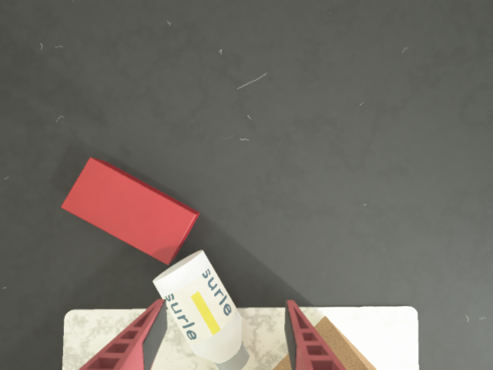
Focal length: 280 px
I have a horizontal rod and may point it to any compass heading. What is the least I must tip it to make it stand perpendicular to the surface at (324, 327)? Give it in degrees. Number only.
0
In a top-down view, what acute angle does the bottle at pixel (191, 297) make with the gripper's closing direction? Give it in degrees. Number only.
59
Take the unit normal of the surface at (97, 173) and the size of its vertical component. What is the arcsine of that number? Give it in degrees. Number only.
90
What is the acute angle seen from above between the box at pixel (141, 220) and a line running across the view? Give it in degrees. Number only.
29
